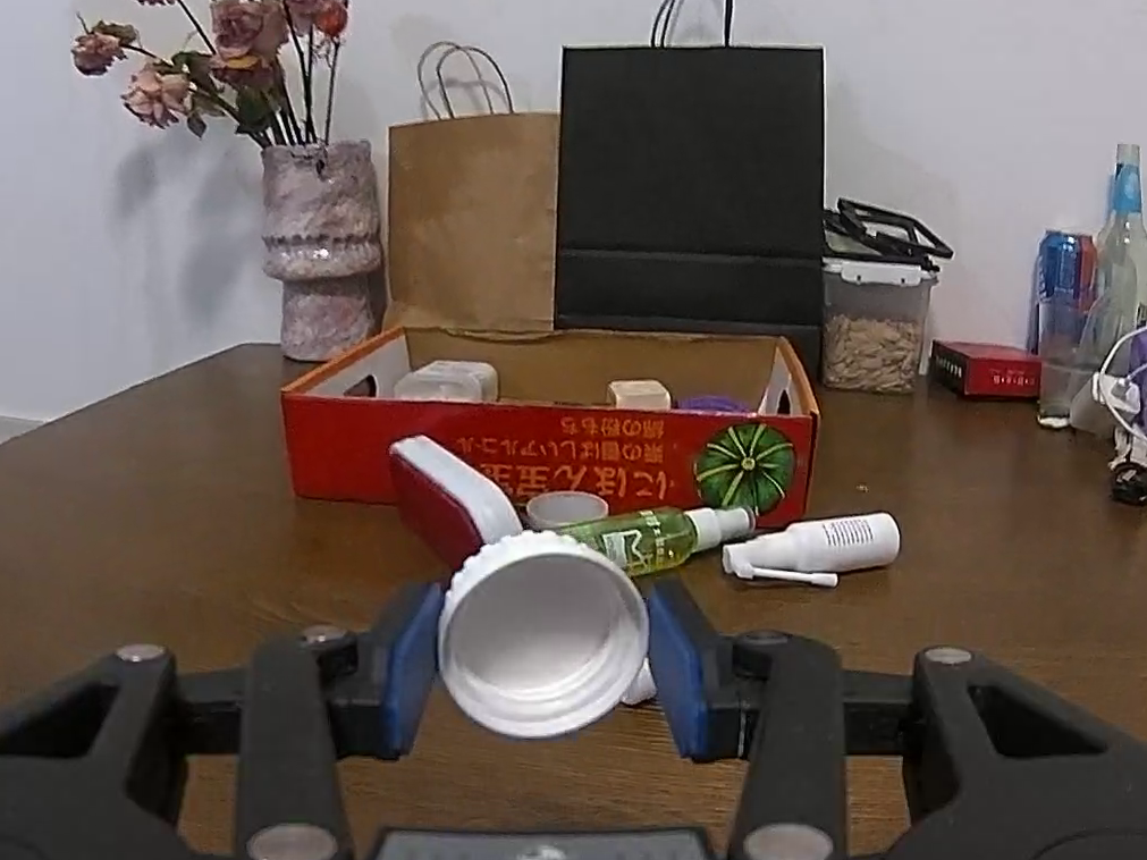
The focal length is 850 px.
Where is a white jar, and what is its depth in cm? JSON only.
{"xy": [542, 638], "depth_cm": 14.5}
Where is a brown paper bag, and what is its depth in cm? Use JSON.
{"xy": [470, 239], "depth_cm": 87.2}
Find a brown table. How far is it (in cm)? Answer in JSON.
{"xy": [89, 556], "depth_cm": 44.7}
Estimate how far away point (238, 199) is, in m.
1.011
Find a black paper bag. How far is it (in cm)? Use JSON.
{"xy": [691, 194], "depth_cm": 76.2}
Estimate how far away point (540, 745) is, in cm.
30.2
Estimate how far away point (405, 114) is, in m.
0.922
